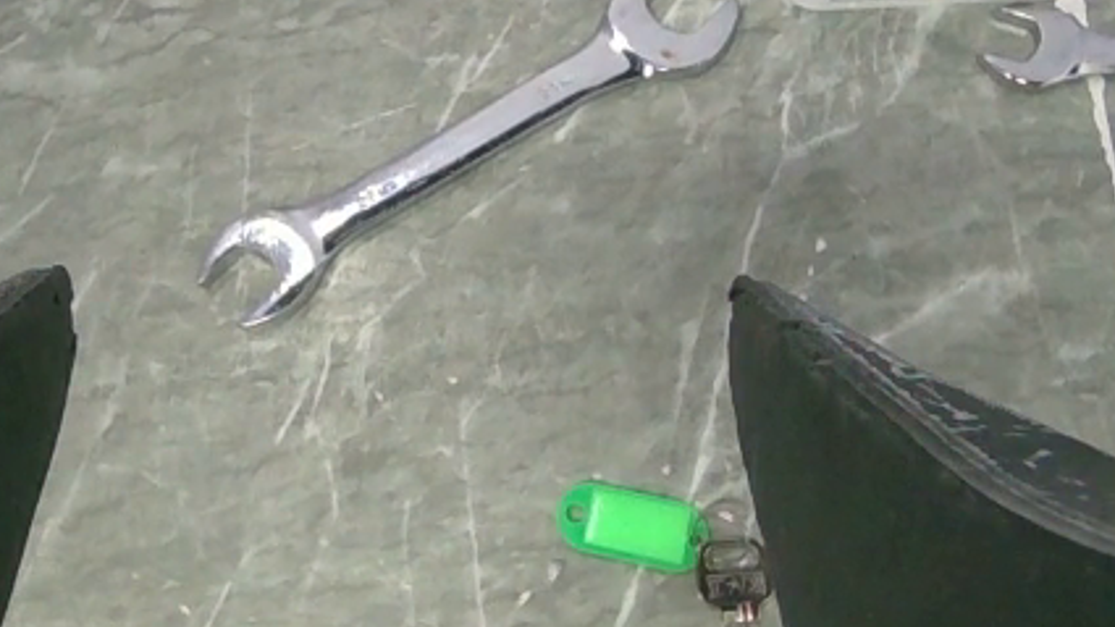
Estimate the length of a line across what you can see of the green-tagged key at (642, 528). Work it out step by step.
Real size: about 4.7 cm
Endpoints: (560, 510), (704, 542)
Size in pixels = sqrt((704 - 560)^2 + (542 - 510)^2) = 148 px
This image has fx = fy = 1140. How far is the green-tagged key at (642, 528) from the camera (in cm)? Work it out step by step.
Distance from the camera = focal length * real size / size in pixels = 1140 * 4.7 / 148 = 36.2 cm
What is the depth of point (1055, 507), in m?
0.076
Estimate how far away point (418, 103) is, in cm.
44.5
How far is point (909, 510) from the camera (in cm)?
9.1
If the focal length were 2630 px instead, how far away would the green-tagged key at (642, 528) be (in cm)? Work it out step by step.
Distance from the camera = focal length * real size / size in pixels = 2630 * 4.7 / 148 = 83.5 cm
